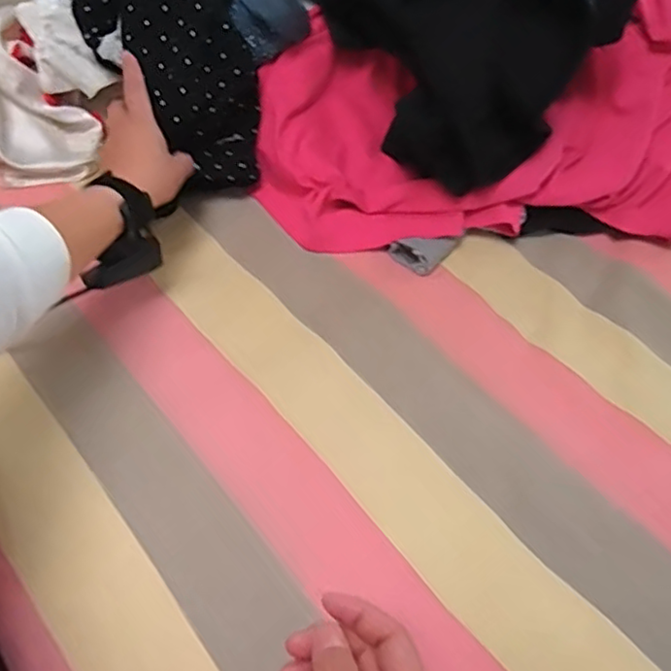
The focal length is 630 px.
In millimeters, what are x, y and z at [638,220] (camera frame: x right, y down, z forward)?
(317, -123, 684)

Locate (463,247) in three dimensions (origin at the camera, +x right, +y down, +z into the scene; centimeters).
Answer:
(13.3, -9.4, 66.6)

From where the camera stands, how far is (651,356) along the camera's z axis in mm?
621

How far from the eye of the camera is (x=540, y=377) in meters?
0.606

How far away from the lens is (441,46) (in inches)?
22.08

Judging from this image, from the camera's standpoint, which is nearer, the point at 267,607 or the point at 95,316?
the point at 267,607

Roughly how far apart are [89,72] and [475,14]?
1.325 ft

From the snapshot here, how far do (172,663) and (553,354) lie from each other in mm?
411

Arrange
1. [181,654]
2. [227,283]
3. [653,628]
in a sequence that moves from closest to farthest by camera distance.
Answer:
[181,654] < [653,628] < [227,283]

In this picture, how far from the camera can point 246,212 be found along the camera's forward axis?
65.4 cm

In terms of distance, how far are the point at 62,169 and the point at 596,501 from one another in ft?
1.946

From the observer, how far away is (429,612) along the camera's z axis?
0.493m

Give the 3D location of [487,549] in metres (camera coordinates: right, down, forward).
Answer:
(0.110, 0.155, 0.494)

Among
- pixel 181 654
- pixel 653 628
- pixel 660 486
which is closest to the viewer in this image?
pixel 181 654

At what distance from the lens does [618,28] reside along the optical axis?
0.574m

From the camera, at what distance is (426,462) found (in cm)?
54.4

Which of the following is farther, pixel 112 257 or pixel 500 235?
pixel 500 235

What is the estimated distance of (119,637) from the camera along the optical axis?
449 millimetres

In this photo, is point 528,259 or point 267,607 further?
point 528,259

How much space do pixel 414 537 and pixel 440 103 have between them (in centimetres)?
38.0

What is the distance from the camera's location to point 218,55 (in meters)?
0.592

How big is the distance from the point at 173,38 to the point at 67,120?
177 mm

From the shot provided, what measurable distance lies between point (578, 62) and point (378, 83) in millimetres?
231
